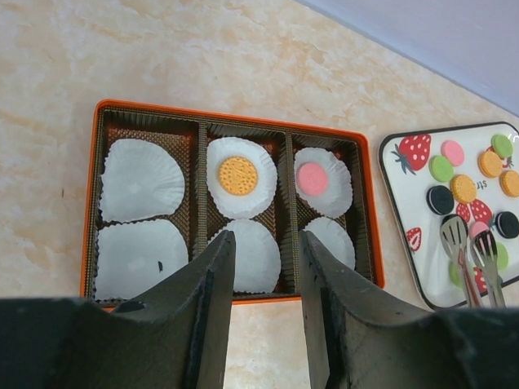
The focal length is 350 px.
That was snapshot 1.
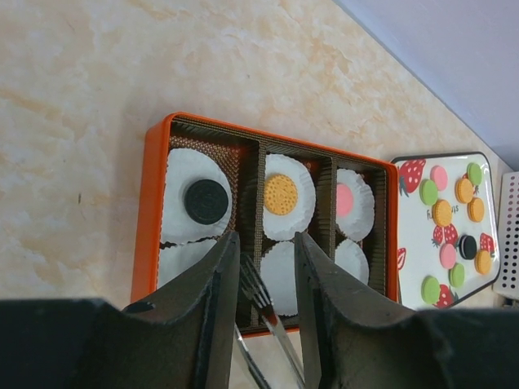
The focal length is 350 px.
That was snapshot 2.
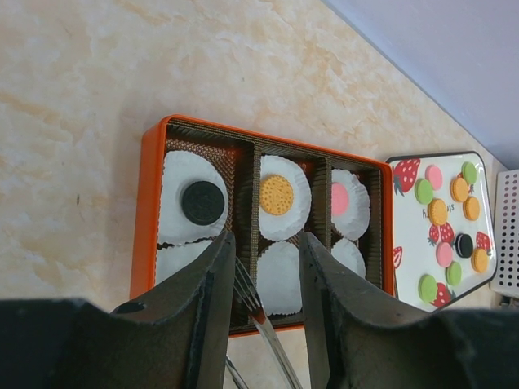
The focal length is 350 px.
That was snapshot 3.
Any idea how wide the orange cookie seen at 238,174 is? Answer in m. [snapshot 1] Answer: The orange cookie seen at 238,174: about 0.048m.
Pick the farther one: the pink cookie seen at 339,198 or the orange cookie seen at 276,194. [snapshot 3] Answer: The pink cookie, by depth.
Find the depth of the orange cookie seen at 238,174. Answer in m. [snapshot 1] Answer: About 0.422m from the camera.
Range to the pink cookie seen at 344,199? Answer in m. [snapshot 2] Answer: I'd estimate 0.478m.
